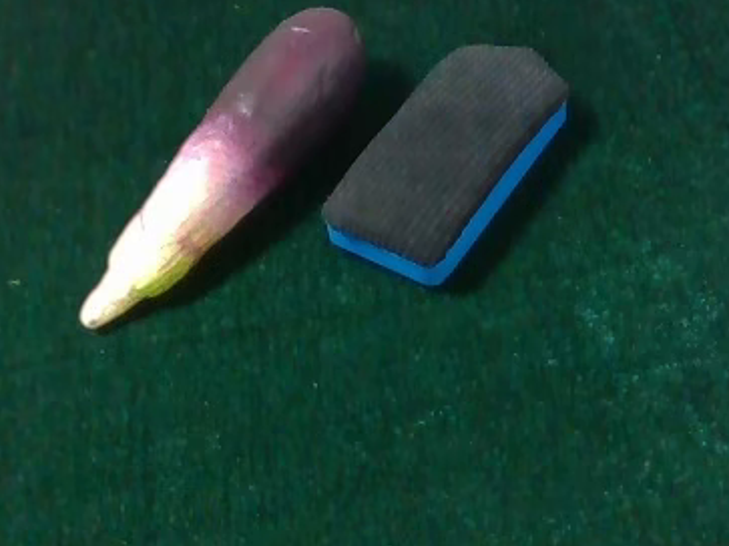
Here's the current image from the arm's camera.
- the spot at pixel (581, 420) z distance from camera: 401 millimetres
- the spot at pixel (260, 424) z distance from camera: 418 millimetres
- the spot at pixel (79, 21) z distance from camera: 583 millimetres
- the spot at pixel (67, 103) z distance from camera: 542 millimetres
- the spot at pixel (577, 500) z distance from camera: 383 millimetres
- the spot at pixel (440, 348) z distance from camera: 429 millimetres
